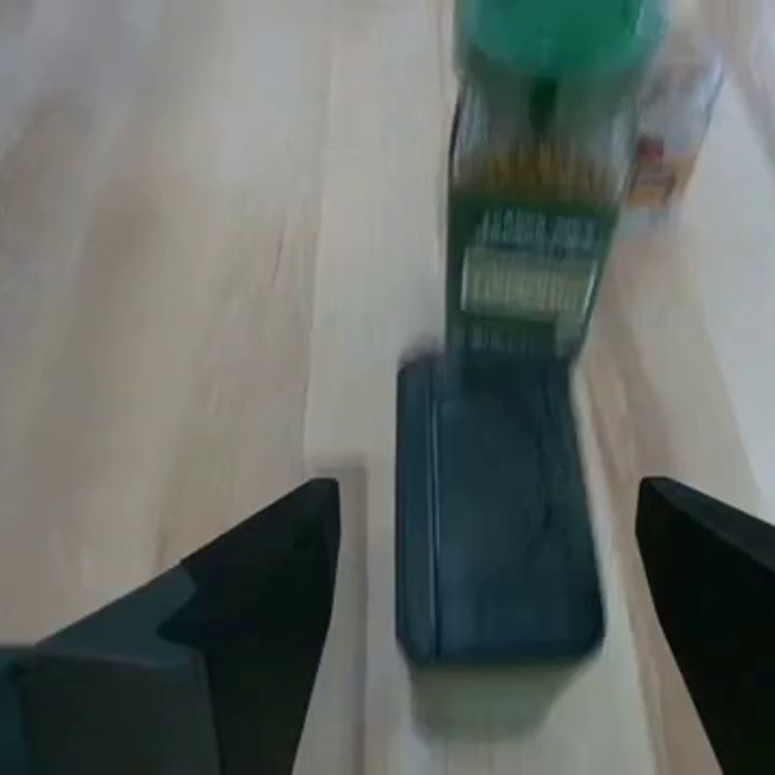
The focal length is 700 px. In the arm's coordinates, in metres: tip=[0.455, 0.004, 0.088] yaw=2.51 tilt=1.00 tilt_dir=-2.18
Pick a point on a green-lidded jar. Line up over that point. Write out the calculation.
Green-lidded jar: at (552, 54)
Where the gripper would land: (499, 518)
Offset right in the picture: about 0.014 m
Offset up in the picture: about 0.084 m
Picture right, in the arm's axes = (cos(yaw), sin(yaw)) = (cos(2.51), sin(2.51)) = (-0.807, 0.590)
Picture up, in the arm's axes = (-sin(yaw), cos(yaw)) = (-0.590, -0.807)
Move = offset right * picture right + offset up * picture up = 0.014 * (-0.807, 0.590) + 0.084 * (-0.590, -0.807) = (-0.061, -0.060) m
Target = tip + move = (0.455, 0.004) + (-0.061, -0.060) = (0.394, -0.056) m
Distance to move = sqrt((-0.061)^2 + (-0.060)^2) = 0.086 m
Lined up before the move (within 0.02 m)? 0.086 >= 0.02, so no
